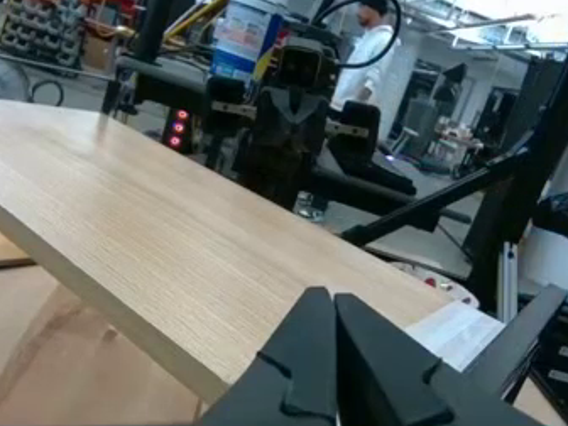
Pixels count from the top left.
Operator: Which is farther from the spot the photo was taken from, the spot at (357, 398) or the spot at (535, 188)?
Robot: spot at (535, 188)
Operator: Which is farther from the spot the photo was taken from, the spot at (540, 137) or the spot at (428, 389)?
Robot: spot at (540, 137)
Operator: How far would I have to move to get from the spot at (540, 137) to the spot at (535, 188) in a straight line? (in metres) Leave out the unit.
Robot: 0.072
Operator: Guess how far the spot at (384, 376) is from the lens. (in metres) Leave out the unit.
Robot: 0.071
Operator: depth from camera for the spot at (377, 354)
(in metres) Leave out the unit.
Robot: 0.077
